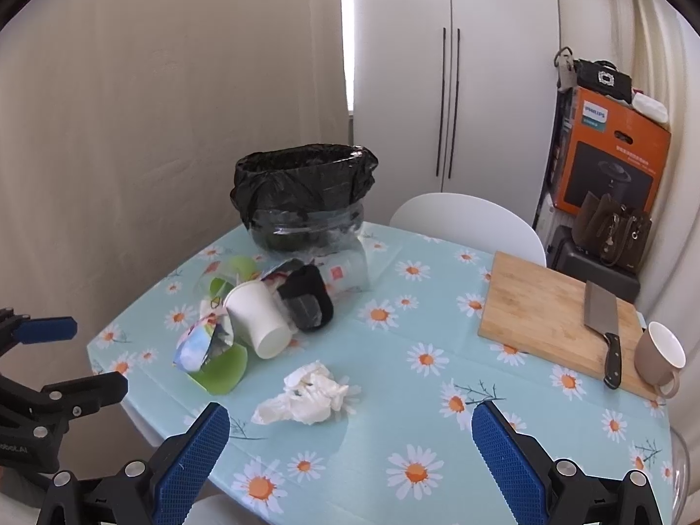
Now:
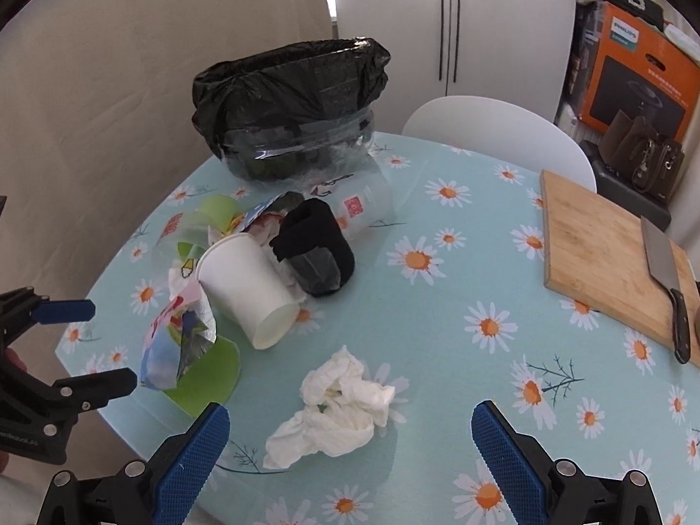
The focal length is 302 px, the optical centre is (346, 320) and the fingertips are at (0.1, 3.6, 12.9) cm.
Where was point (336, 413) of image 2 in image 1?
[306, 396]
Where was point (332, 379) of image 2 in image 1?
[306, 373]
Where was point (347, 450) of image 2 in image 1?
[310, 421]
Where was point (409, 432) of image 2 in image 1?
[358, 421]
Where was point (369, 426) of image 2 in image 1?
[326, 406]
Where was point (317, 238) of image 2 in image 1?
[309, 289]
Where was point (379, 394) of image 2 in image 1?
[336, 386]
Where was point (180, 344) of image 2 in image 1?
[210, 339]
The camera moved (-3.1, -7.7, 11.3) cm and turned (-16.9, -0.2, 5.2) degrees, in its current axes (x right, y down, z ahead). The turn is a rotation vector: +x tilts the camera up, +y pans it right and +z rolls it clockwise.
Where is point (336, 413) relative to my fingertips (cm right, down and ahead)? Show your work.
Same point in image 1: (306, 396)
Lens distortion: small
Without the rotation = (306, 396) rotated by (16.9, 0.2, -5.2) degrees = (311, 309)
Disparity in y = 309 - 413 = -104 px
Pixels from centre = 309 - 320 = -11 px
Depth = (focal length * move down - pixels from centre * move ahead) / disparity = (302 * (-7.7) - (-11) * 11.3) / (-104) = (-2325.4 - (-124.3)) / (-104) = -2201.1 / (-104) = 21.2 cm
Right of the camera: about -0.7 cm
Down from the camera: about 6.7 cm
Offset = (right, down, depth) - fingertips = (-0.7, 6.7, 21.2) - (0.1, 3.6, 12.9) = (-0.8, 3.1, 8.3) cm
Between the fingers? no
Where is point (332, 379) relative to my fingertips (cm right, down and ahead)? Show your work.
Same point in image 1: (306, 373)
Lens distortion: small
Without the rotation = (306, 373) rotated by (16.9, 0.2, -5.2) degrees = (308, 287)
Disparity in y = 287 - 379 = -92 px
Pixels from centre = 287 - 320 = -33 px
Depth = (focal length * move down - pixels from centre * move ahead) / disparity = (302 * (-7.7) - (-33) * 11.3) / (-92) = (-2325.4 - (-372.9)) / (-92) = -1952.5 / (-92) = 21.2 cm
Right of the camera = (x - centre x) * depth / focal length = (332 - 346) * 21.2 / 302 = -1.0 cm
Down from the camera = (y - centre y) * depth / focal length = (379 - 320) * 21.2 / 302 = 4.1 cm
Offset = (right, down, depth) - fingertips = (-1.0, 4.1, 21.2) - (0.1, 3.6, 12.9) = (-1.1, 0.5, 8.3) cm
Between the fingers? no
